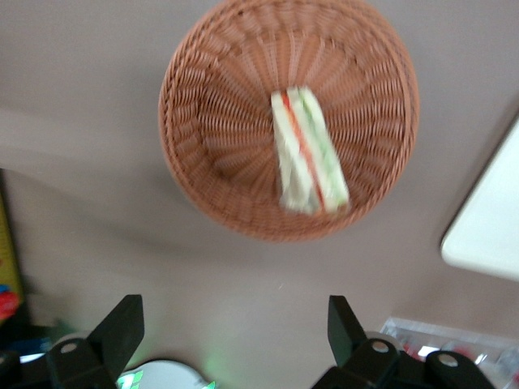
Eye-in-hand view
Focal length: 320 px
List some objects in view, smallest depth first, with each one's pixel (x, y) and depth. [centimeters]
1. wrapped sandwich: [312, 180], 31.5 cm
2. brown wicker basket: [215, 118], 39.9 cm
3. clear plastic container: [497, 356], 58.9 cm

